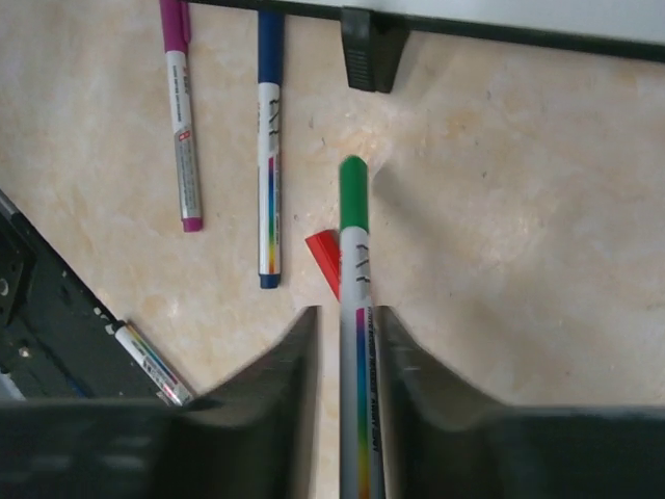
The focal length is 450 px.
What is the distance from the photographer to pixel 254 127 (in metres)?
0.234

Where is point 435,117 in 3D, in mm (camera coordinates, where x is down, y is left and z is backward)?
(-54, -43, -182)

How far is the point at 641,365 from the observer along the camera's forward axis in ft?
0.480

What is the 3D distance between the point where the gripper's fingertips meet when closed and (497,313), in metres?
0.063

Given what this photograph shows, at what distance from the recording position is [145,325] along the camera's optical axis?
0.949 feet

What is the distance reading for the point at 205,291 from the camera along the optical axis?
0.259 meters

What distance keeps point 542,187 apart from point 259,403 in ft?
0.446

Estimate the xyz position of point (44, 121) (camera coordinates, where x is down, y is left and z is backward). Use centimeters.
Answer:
(-9.4, 21.0, -34.1)

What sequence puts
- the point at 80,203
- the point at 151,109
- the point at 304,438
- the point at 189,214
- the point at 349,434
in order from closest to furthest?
the point at 304,438, the point at 349,434, the point at 189,214, the point at 151,109, the point at 80,203

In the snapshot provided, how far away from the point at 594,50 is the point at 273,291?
171mm

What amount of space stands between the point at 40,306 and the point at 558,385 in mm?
358

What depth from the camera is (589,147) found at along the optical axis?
5.99 inches

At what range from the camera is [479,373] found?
177 mm

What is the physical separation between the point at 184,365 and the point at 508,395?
186 mm

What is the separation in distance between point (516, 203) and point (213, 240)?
0.162 meters

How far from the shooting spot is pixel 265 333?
0.237m

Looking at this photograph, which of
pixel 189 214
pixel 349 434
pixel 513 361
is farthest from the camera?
pixel 189 214

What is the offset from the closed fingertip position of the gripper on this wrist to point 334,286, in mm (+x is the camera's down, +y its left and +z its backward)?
(-5, 5, -53)

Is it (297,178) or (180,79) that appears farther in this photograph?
(180,79)

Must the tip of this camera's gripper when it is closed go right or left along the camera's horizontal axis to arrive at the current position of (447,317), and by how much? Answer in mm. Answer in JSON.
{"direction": "right", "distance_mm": 41}

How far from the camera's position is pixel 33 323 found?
355mm

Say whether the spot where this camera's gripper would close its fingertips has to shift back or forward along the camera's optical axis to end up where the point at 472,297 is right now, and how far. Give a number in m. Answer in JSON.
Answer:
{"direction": "forward", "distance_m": 0.029}

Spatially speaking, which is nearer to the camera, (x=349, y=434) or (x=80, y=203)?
(x=349, y=434)

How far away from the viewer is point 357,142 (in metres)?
0.202

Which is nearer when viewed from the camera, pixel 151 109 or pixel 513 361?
pixel 513 361

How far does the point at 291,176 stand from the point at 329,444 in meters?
0.132

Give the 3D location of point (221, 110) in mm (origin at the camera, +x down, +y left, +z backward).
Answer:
(-75, 59, -246)
